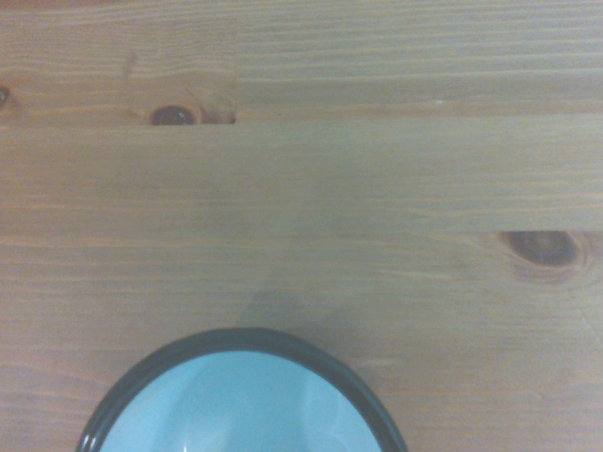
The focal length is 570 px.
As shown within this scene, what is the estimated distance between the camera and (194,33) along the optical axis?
248 mm

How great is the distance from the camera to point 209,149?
9.44 inches

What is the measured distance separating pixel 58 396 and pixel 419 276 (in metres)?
0.151

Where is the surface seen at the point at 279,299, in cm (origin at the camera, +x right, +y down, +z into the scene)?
(-0.8, 2.7, 22.8)

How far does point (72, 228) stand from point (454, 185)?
158 millimetres

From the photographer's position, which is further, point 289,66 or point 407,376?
point 289,66

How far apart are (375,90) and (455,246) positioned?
0.072 metres

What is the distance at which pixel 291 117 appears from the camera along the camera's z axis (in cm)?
23.9

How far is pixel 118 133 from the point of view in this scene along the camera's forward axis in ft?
0.801

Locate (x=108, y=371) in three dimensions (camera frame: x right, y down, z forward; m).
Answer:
(-0.076, 0.055, 0.229)

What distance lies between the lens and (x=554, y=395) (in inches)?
8.41

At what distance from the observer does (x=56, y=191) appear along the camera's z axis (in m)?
0.242

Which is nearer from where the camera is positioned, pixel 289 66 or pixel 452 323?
pixel 452 323

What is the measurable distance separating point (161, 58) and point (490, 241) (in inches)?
6.20

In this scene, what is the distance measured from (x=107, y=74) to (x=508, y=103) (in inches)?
6.64

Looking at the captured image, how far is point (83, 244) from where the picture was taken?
0.238m

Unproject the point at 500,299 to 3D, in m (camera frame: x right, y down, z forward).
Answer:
(0.078, 0.026, 0.221)

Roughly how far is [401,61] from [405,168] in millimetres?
46

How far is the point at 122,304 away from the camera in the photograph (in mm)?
233

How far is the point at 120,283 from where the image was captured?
0.234 meters
